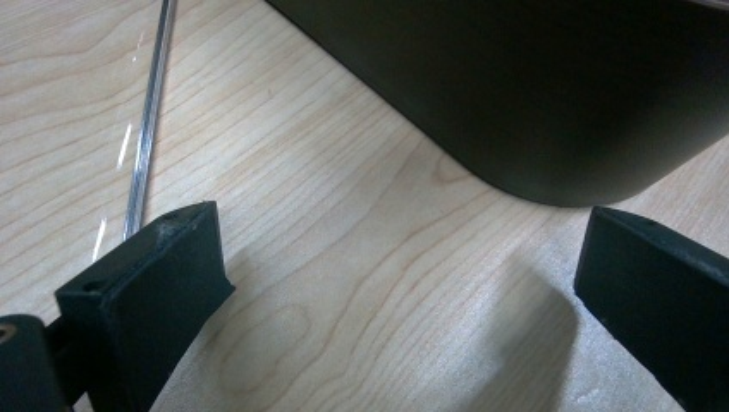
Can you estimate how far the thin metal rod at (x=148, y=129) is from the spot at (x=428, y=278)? 0.096 m
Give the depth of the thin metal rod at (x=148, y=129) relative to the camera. 0.115 m
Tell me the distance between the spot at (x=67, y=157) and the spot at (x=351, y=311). 0.096 m
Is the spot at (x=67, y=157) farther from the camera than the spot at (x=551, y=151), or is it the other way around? the spot at (x=67, y=157)
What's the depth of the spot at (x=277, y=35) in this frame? 0.137 m
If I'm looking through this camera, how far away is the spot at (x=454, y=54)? 0.089 m
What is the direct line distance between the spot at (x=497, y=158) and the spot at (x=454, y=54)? 0.030 m
